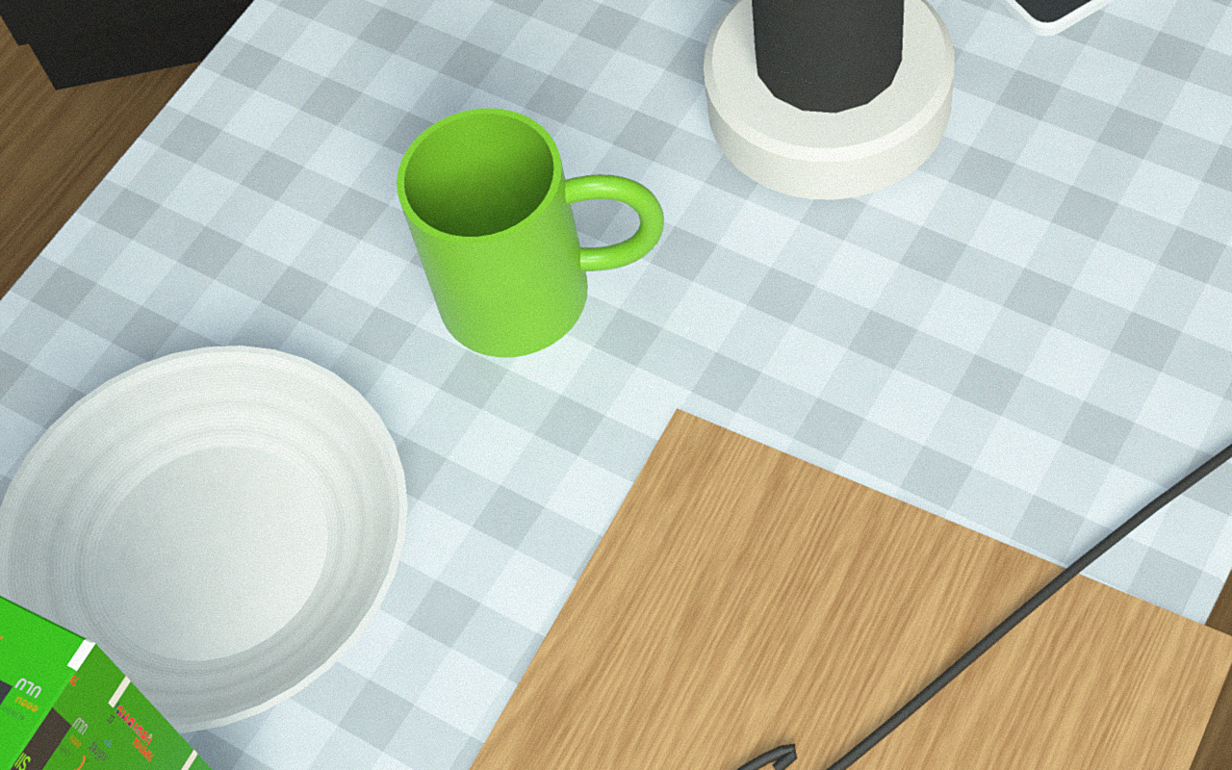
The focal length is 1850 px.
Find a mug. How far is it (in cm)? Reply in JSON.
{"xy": [520, 264], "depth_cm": 72.5}
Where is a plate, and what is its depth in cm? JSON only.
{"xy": [210, 526], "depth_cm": 75.0}
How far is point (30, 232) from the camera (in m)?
1.639
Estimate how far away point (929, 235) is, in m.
0.788
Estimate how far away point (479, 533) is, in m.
0.740
